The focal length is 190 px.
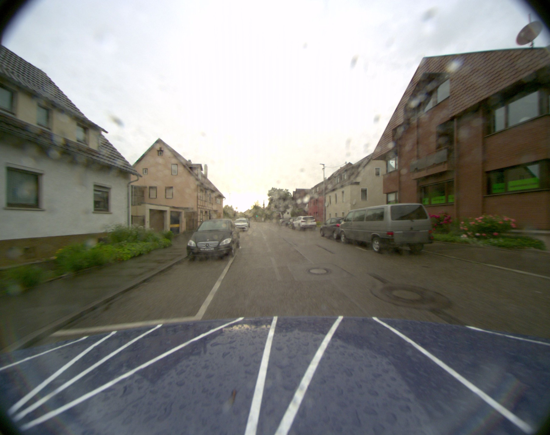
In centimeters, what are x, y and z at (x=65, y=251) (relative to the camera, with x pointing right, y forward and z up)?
(-700, 643, -105)

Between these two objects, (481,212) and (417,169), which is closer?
(481,212)

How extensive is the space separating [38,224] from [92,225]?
2067 mm

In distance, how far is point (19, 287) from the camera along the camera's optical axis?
422 cm

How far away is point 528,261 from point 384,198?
18.0 m

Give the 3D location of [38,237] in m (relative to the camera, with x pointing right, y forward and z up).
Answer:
(-8.39, 6.83, -0.64)

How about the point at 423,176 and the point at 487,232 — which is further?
the point at 423,176

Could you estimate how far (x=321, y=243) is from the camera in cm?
1193

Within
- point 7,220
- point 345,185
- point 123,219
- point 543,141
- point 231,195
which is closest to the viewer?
point 7,220

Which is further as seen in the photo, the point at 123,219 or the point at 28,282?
the point at 123,219

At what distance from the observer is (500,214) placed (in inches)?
333

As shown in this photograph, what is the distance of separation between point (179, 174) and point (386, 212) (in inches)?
888

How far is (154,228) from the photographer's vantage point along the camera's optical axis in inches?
563

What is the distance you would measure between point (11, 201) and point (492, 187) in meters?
18.7

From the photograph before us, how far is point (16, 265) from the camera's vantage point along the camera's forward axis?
6202 mm

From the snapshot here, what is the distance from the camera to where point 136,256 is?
24.8ft

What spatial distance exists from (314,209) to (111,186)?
108 ft

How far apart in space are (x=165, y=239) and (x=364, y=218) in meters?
10.7

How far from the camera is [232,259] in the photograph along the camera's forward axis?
770 cm

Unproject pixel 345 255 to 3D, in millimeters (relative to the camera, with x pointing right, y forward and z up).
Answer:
(2952, 8162, -1520)

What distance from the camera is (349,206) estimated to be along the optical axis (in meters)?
22.9

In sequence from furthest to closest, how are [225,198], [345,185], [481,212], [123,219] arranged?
[225,198] → [345,185] → [123,219] → [481,212]

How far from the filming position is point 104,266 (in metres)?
6.34
